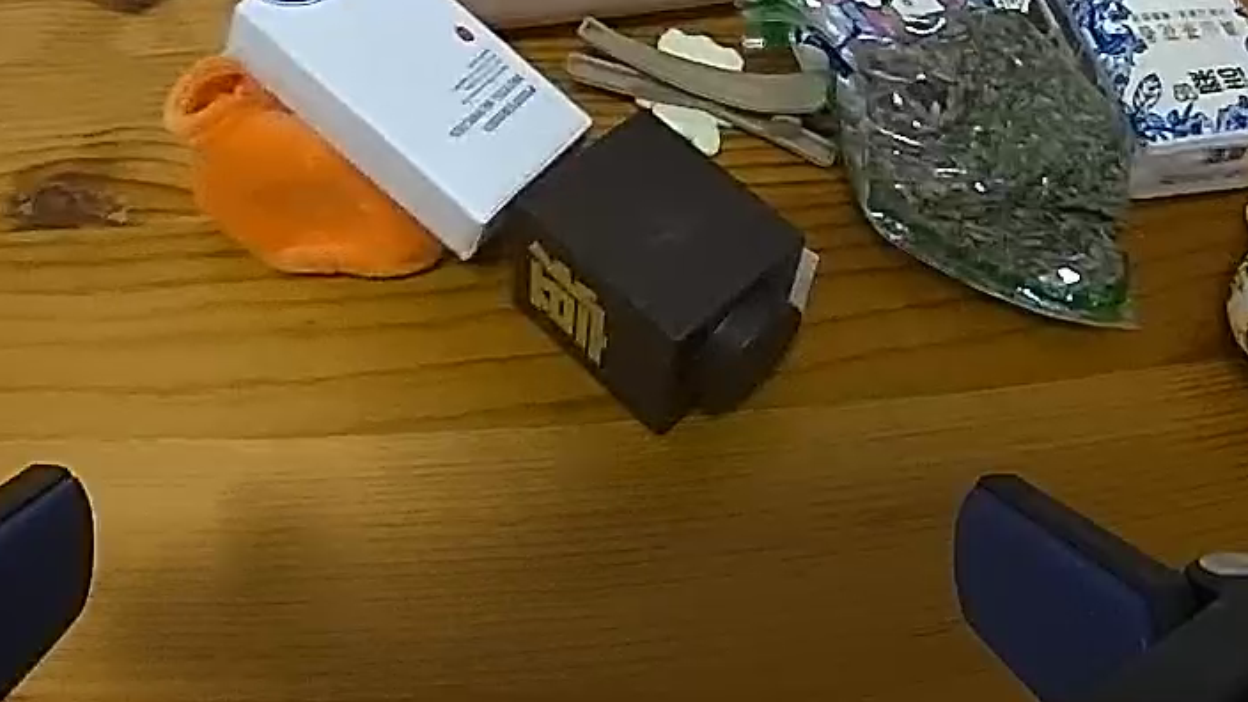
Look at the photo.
If you stood where the camera is, facing the same way, which way, left or right, would you turn your head to look straight at the white box at (410, 82)?
Answer: left
If this photo were rotated 180 degrees, would the orange cloth at (288, 197) end up left of centre?
Answer: no
If you stood behind the camera looking the way it points, which hand would be on the side of the white box at (410, 82): left or right?
Answer: left
Measuring x from the photo's centre, increasing to the right, is the orange cloth at (288, 197)'s horizontal error positive or negative?
Answer: negative
Would the blue-white tissue pack at (1176, 64) be left of centre in a horizontally flipped copy of this image?
Answer: yes
